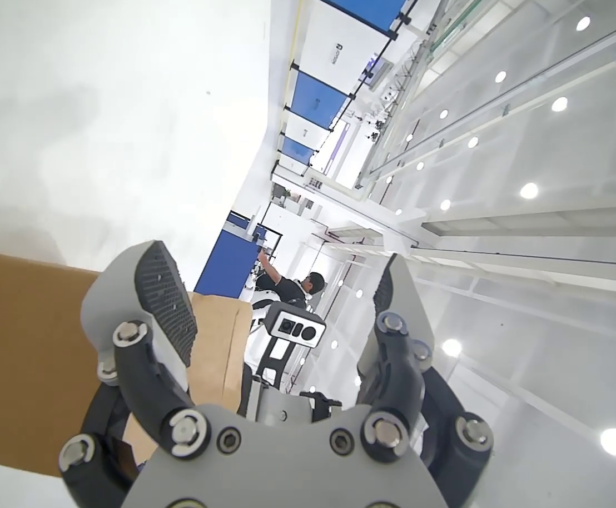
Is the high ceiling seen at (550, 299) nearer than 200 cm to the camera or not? no
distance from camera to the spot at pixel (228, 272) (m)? roughly 1.211 m
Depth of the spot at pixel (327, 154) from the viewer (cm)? roughly 713.6 cm
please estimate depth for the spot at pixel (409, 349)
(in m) roughly 0.086 m
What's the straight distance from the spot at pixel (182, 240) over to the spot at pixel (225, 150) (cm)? roughly 15.5 cm
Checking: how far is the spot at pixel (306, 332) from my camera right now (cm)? roughly 30.7 cm
